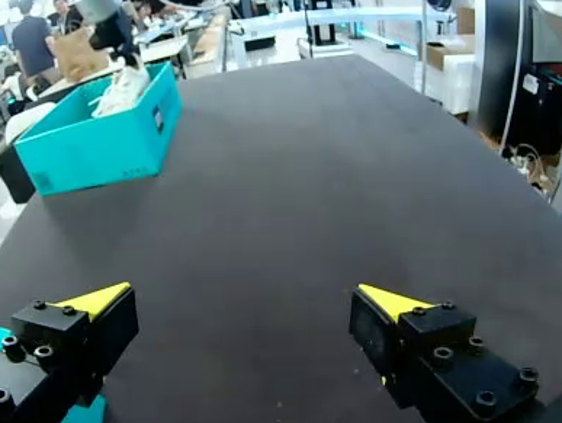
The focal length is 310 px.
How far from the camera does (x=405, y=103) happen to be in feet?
2.194

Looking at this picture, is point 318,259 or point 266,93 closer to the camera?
point 318,259

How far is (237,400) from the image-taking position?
243mm

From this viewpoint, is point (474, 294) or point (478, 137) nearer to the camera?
point (474, 294)

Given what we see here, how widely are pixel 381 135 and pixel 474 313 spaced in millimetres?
389

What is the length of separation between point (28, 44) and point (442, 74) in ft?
12.529

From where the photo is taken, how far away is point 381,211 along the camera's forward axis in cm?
41.4

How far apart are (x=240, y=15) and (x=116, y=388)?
502.9 cm

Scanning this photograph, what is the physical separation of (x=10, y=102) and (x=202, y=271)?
5895 mm

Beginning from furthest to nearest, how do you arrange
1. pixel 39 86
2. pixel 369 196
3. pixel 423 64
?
pixel 39 86
pixel 423 64
pixel 369 196

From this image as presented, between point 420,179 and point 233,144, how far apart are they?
14.18 inches

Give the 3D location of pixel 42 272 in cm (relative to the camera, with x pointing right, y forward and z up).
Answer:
(-36.0, 36.4, -10.9)

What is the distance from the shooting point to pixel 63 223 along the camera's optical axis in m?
0.452

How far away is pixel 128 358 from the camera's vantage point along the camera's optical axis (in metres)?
0.274

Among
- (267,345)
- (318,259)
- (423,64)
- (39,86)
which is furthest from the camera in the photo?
(39,86)

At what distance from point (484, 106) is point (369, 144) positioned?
5.981 feet

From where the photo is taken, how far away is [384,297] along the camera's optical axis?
0.100 metres

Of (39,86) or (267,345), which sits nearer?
(267,345)

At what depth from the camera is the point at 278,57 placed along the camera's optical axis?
378.4 centimetres

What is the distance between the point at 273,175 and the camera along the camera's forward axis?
505 millimetres

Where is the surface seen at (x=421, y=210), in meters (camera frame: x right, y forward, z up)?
(0.200, 0.404, -0.003)

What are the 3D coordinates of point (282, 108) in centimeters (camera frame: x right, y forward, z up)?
(0.6, 71.2, 24.7)

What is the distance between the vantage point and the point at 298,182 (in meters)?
0.482
